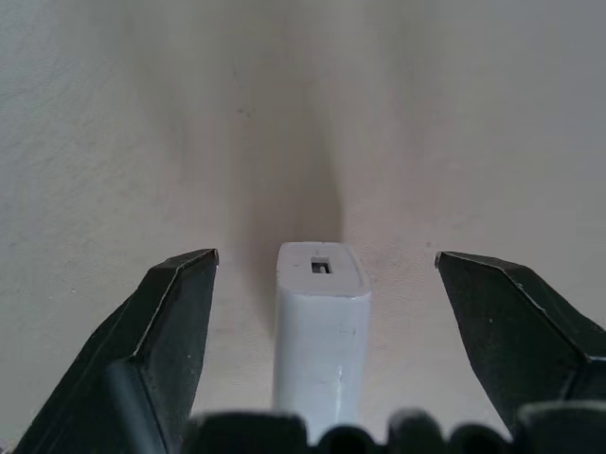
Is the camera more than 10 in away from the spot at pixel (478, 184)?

no

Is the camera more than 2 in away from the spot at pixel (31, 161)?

yes

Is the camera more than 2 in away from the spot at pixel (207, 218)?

yes

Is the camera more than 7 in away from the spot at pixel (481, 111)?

no

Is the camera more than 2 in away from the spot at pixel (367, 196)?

yes

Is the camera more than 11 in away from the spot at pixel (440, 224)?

no

